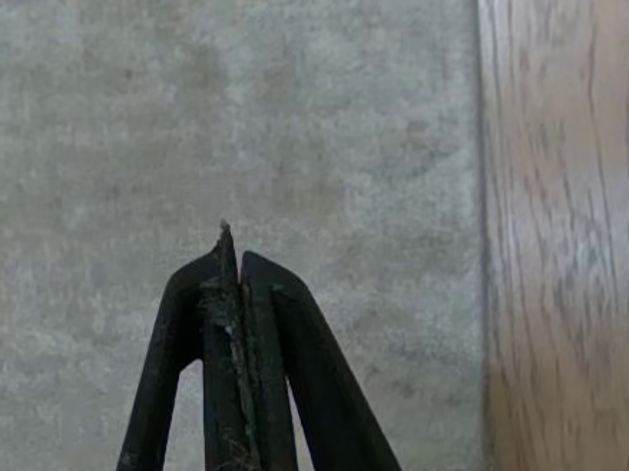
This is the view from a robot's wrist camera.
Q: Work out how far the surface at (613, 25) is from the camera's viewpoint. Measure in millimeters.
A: 640 mm
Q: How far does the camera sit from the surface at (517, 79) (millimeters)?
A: 630 mm
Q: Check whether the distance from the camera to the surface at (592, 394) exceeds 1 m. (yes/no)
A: no
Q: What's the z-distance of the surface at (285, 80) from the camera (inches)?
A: 23.7 in
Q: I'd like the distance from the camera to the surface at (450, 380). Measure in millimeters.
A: 602 mm
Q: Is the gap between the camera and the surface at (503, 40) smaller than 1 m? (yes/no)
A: yes
